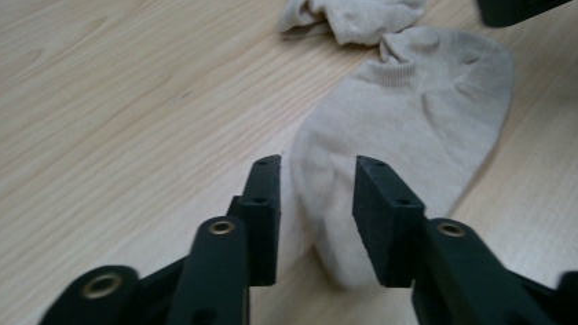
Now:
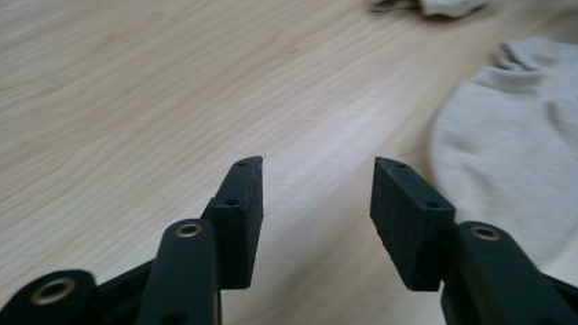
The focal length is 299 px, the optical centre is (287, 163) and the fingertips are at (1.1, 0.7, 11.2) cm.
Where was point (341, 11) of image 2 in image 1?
[249, 41]
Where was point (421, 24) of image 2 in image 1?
[336, 53]
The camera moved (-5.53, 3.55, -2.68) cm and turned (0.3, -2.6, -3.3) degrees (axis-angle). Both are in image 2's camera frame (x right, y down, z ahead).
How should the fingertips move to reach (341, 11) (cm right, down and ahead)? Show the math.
In image 1: (249, 41)
Lens distortion: small
Without the rotation = (249, 41) rotated by (-0.3, 2.6, 3.3) degrees = (270, 42)
Disparity in x = 270 − 341 = -71 px
Pixels from centre = 270 − 287 = -17 px
Depth = (focal length × move right − pixels from centre × move ahead) ÷ disparity = (299 × (-5.53) − (-17) × (-2.68)) ÷ (-71) = (-1653.47 − 45.56) ÷ (-71) = -1699.03 ÷ (-71) = 23.9 cm
Right of the camera = (x − centre x) × depth ÷ focal length = (341 − 287) × 23.9 ÷ 299 = 4.3 cm
Down from the camera = (y − centre y) × depth ÷ focal length = (11 − 163) × 23.9 ÷ 299 = -12.1 cm
From the fingertips = (right, down, depth) − fingertips = (4.3, -12.1, 23.9) − (1.1, 0.7, 11.2) = (3.2, -12.8, 12.7) cm
Is that point where the fingertips would close? no
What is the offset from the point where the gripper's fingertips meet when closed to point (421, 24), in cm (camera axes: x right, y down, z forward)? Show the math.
In image 1: (336, 53)
Lens distortion: small
Without the rotation = (336, 53) rotated by (-0.3, 2.6, 3.3) degrees = (356, 57)
Disparity in x = 356 − 421 = -65 px
Pixels from centre = 356 − 287 = 69 px
Depth = (focal length × move right − pixels from centre × move ahead) ÷ disparity = (299 × (-5.53) − 69 × (-2.68)) ÷ (-65) = (-1653.47 − (-184.92)) ÷ (-65) = -1468.55 ÷ (-65) = 22.6 cm
Right of the camera ≈ 10.2 cm
Down from the camera ≈ -10.6 cm
From the fingertips = (right, down, depth) − fingertips = (10.2, -10.6, 22.6) − (1.1, 0.7, 11.2) = (9.1, -11.3, 11.4) cm
Is that point where the fingertips would close? no
